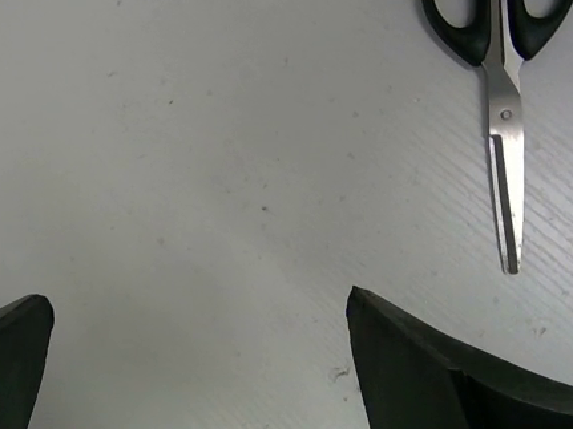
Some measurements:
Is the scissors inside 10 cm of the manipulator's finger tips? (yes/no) no
